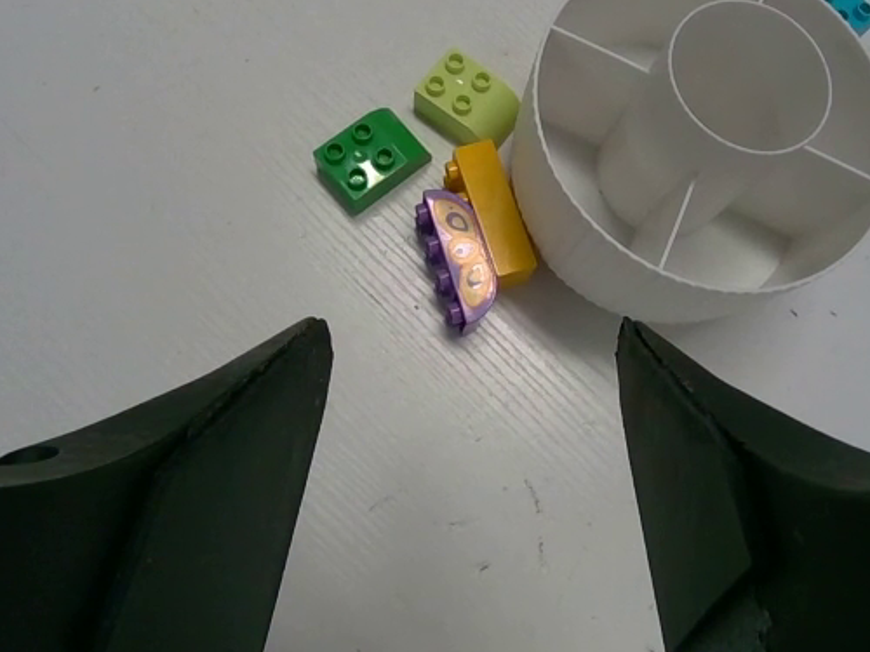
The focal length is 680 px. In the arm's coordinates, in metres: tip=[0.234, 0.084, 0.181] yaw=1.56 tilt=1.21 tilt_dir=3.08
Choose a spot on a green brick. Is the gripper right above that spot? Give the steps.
Green brick: pixel (374, 153)
Going straight down, the gripper lands at: (432, 412)
Error right in the image ≈ -0.032 m
Error up in the image ≈ 0.114 m
Image right, in the arm's axes = (cos(yaw), sin(yaw)) = (cos(1.56), sin(1.56)) = (0.011, 1.000)
Image up, in the arm's axes = (-sin(yaw), cos(yaw)) = (-1.000, 0.011)
Move = error right × image right + error up × image up = -0.032 × (0.011, 1.000) + 0.114 × (-1.000, 0.011) = (-0.114, -0.031) m
New position = tip + move = (0.234, 0.084) + (-0.114, -0.031) = (0.120, 0.053) m
Length of the move = √((-0.114)² + (-0.031)²) = 0.118 m
Lined up (within 0.02 m)? 0.118 ≥ 0.02, so no
